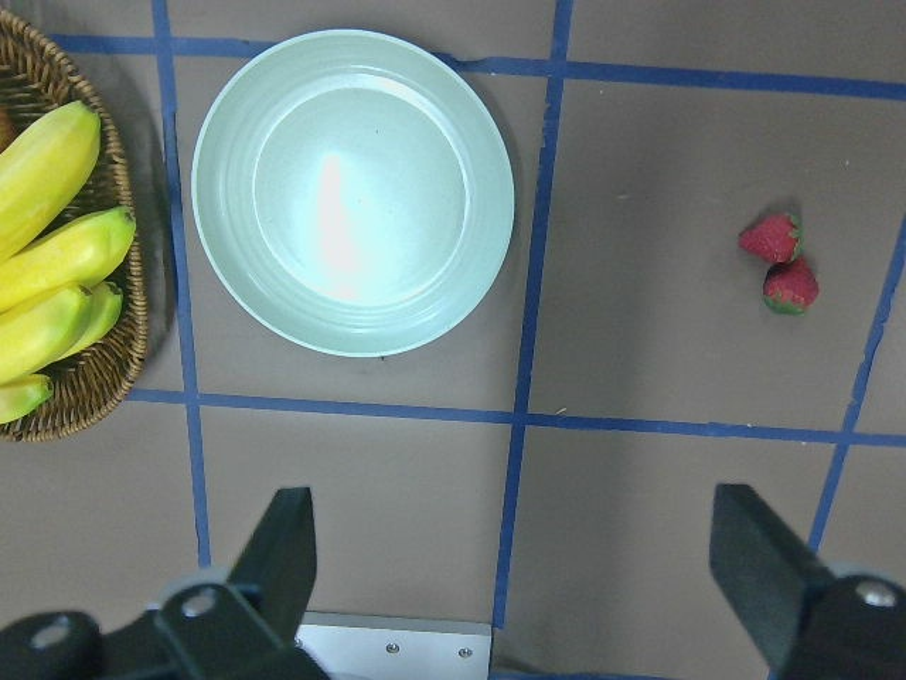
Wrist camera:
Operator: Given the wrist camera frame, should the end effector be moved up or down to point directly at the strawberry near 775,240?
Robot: up
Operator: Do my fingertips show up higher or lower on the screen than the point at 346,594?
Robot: higher
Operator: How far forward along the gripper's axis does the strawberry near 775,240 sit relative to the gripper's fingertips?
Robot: 10.4 inches
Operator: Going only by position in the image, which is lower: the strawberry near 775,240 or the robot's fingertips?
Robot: the robot's fingertips
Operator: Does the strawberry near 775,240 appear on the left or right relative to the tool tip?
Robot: right
